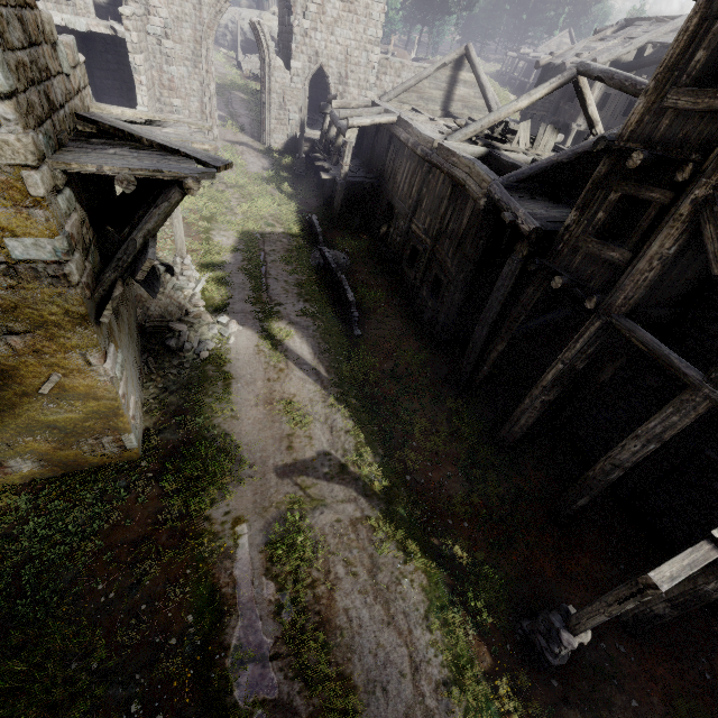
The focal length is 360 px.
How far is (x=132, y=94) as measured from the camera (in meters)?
22.2

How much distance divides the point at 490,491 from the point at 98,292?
33.4 feet

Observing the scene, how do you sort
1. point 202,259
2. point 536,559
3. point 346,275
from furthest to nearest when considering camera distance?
point 346,275, point 202,259, point 536,559

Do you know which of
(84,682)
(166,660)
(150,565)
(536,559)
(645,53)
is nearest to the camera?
(84,682)

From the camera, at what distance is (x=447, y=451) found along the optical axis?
1062 cm

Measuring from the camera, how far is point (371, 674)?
6.50m

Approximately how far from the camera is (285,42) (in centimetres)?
2495

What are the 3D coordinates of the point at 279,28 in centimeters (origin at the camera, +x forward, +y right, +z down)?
(2636, -581, -2426)

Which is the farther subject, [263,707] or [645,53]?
[645,53]

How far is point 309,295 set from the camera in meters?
14.8

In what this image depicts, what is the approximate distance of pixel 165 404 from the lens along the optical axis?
32.9ft

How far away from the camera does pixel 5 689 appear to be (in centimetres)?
557

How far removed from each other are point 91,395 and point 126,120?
6.26 m

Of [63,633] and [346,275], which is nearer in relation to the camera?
[63,633]

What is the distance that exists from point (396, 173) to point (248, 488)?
15.5 m

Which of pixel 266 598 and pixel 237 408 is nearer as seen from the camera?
pixel 266 598

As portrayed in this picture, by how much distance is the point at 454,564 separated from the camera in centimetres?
830

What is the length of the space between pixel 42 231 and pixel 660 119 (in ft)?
36.2

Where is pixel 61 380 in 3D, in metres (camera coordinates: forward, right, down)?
(6.72, -5.58, 0.41)

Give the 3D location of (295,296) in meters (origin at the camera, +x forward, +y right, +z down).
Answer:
(14.48, -2.56, -2.51)

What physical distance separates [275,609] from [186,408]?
5631 millimetres

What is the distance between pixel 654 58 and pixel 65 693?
34909mm

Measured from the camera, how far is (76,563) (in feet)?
23.2
